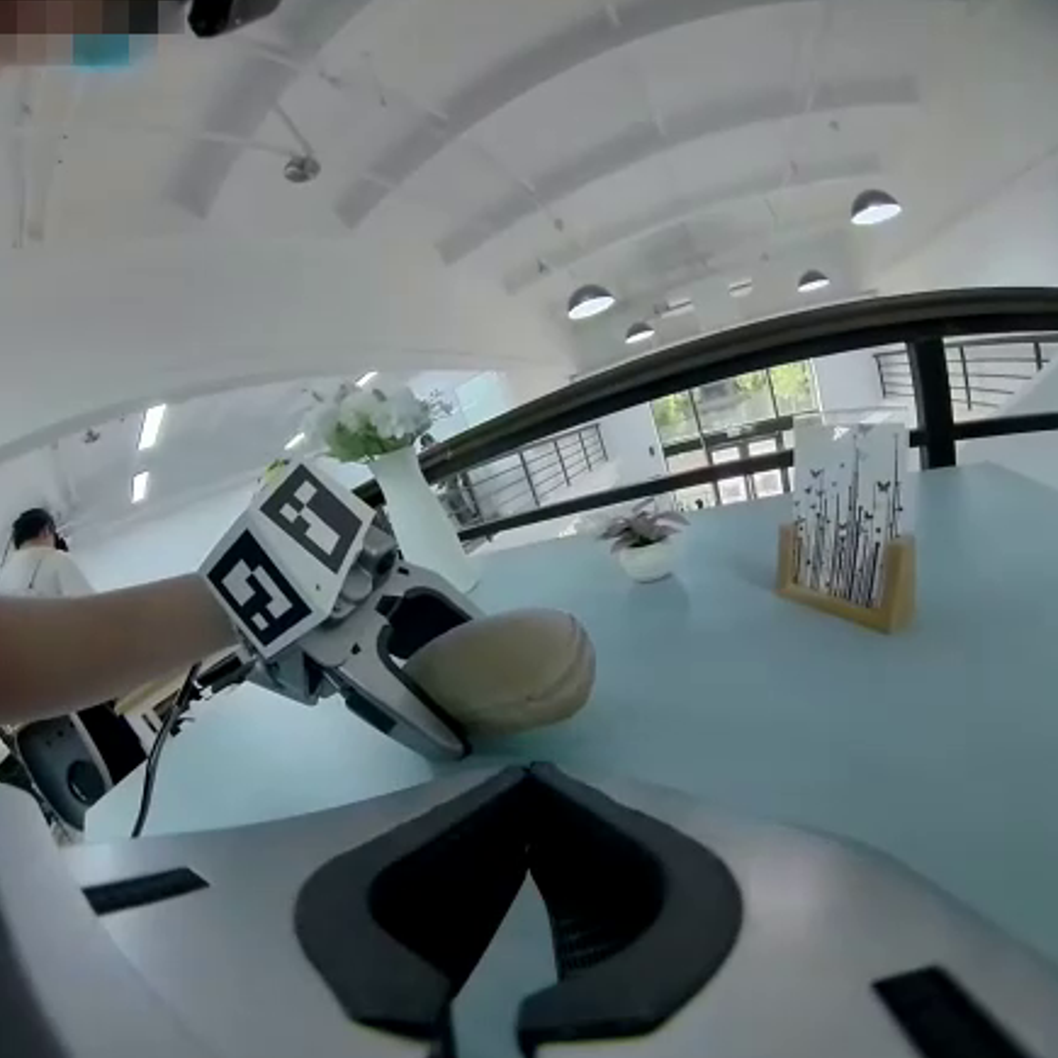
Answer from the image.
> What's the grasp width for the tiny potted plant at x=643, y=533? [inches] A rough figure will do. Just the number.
3
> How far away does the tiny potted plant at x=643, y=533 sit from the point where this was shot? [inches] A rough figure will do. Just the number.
14
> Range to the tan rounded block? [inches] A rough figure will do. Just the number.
7
